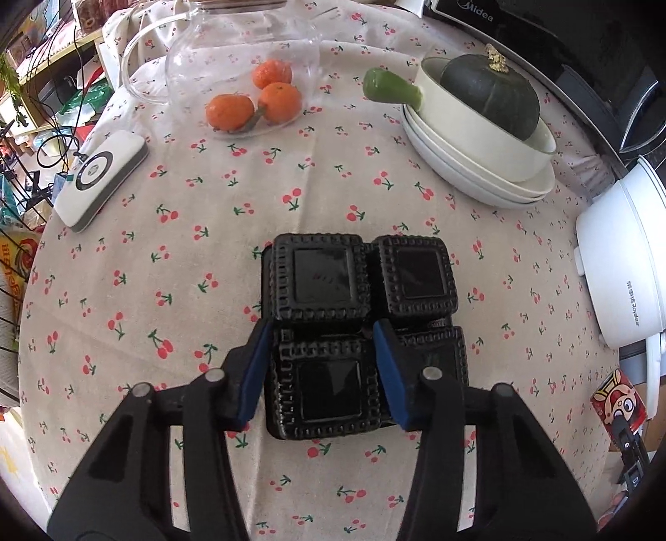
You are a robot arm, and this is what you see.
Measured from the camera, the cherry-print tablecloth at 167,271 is 0.136 metres away.
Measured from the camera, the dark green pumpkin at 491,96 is 0.134 metres away.
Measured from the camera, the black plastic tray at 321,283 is 0.114 metres away.
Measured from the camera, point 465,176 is 0.170 metres away.
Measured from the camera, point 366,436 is 0.120 metres away.
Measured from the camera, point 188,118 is 0.186 metres away.
